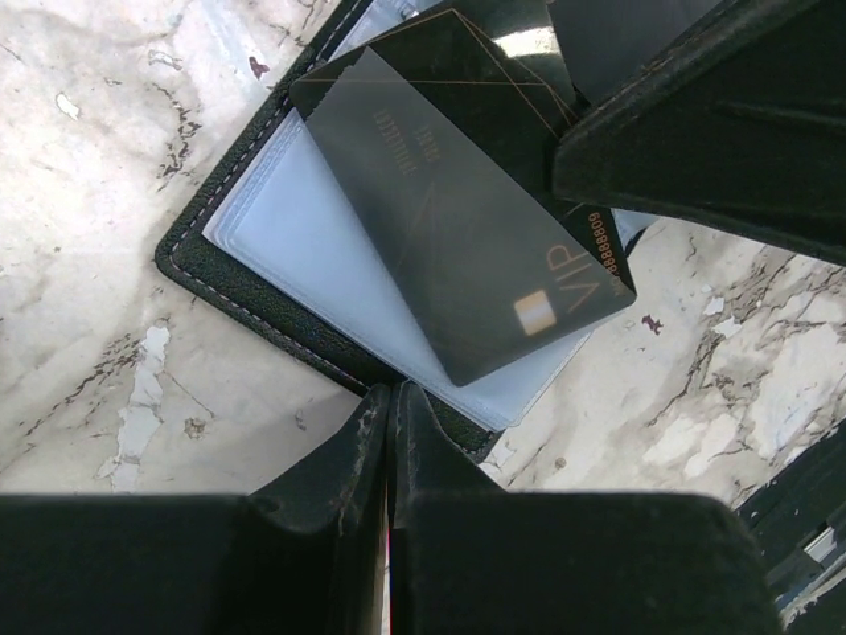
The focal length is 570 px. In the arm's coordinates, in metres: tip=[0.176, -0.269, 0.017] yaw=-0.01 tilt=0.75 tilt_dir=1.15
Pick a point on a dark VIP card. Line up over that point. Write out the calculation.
Dark VIP card: pixel (436, 119)
Spot straight below the gripper: (389, 390)
Offset right in the image ≈ 0.007 m
Offset up in the image ≈ 0.067 m
Image right, in the arm's axes = (cos(yaw), sin(yaw)) = (cos(-0.01), sin(-0.01)) = (1.000, -0.010)
Image up, in the arm's axes = (-sin(yaw), cos(yaw)) = (0.010, 1.000)
Move = offset right · image right + offset up · image up = 0.007 · (1.000, -0.010) + 0.067 · (0.010, 1.000) = (0.008, 0.067) m
Target = tip + move = (0.176, -0.269) + (0.008, 0.067) = (0.184, -0.202) m
Length of the move = √(0.008² + 0.067²) = 0.067 m
Lined up to begin with (within 0.02 m)? 0.067 ≥ 0.02, so no
